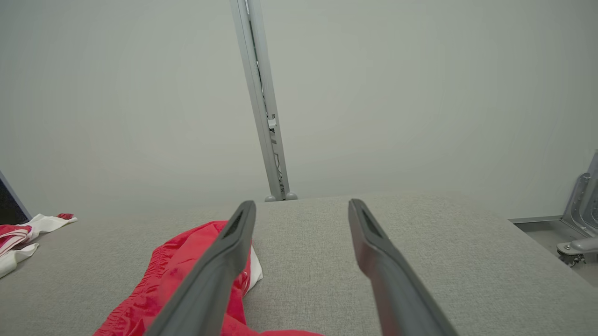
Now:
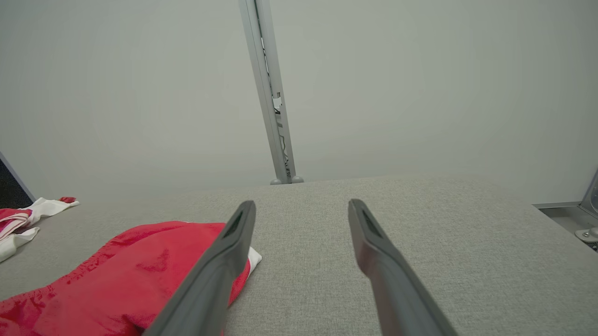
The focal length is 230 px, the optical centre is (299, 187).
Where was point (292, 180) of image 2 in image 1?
[286, 196]
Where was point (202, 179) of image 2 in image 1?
[199, 195]
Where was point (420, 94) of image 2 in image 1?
[406, 116]
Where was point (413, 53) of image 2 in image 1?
[398, 79]
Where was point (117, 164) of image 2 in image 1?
[114, 180]
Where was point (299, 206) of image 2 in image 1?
[292, 223]
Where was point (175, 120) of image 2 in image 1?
[173, 138]
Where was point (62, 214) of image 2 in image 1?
[61, 231]
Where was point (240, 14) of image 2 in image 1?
[238, 43]
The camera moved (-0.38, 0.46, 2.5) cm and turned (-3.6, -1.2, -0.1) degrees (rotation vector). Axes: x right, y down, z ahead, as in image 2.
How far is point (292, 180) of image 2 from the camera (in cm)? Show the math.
Match in image 1: (286, 196)
Lens distortion: small
With the camera's turn undone = (286, 196) rotated by (3.6, 1.2, 0.1) degrees = (291, 182)
Disparity in y = 182 − 180 = 2 px, too small to triangulate
Estimated depth ≈ 74.7 cm
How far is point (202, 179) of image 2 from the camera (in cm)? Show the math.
Match in image 1: (199, 195)
Lens distortion: small
With the camera's turn undone = (199, 195) rotated by (3.6, 1.2, 0.1) degrees = (205, 180)
Disparity in x = 205 − 202 = 3 px, too small to triangulate
Estimated depth ≈ 75.6 cm
